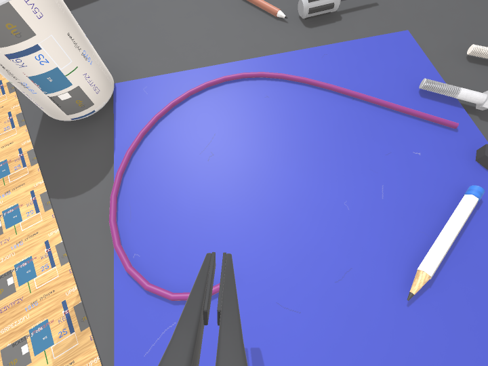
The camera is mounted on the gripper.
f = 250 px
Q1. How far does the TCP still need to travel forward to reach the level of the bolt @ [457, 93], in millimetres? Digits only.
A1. 149

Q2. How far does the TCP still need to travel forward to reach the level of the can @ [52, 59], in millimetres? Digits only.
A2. 117

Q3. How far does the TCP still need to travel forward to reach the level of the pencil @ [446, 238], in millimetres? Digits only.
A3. 45

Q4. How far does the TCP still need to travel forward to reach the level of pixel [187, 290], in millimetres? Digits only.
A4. 27

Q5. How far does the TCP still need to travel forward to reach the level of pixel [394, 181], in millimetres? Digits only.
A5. 90

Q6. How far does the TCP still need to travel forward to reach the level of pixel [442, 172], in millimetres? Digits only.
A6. 96

